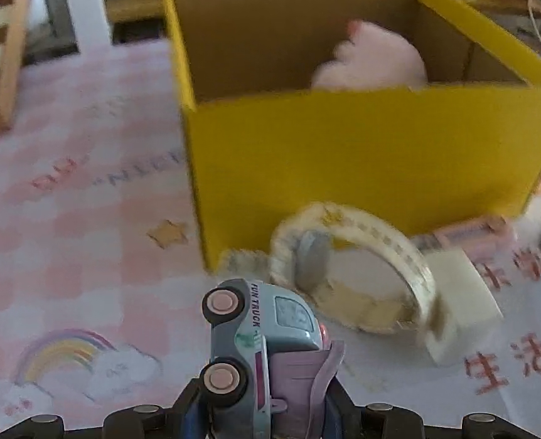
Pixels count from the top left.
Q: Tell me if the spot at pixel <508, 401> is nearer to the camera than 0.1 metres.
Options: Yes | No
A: No
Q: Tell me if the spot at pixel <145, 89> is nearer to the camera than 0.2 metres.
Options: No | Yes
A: No
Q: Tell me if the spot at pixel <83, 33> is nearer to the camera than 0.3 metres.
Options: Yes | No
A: No
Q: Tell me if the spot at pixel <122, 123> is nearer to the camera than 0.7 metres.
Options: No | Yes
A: Yes
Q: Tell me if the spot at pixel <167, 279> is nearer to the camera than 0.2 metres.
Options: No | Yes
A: No
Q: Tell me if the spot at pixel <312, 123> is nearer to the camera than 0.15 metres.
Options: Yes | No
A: No
